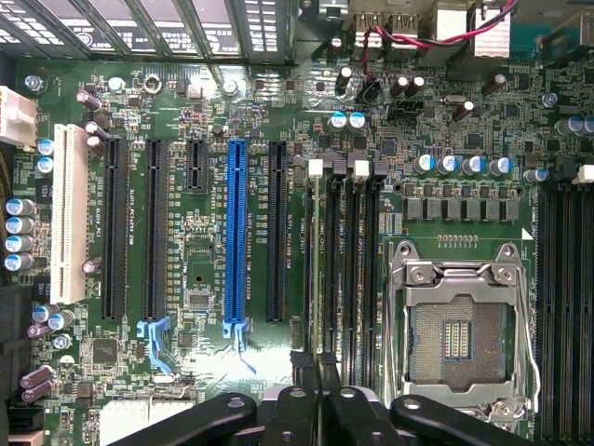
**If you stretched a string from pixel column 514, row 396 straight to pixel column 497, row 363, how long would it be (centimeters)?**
2

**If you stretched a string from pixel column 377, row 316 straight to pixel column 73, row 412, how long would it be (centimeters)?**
17

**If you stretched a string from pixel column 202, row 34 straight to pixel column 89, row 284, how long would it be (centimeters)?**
14

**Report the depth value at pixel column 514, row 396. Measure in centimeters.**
19

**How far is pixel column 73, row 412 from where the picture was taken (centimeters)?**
19

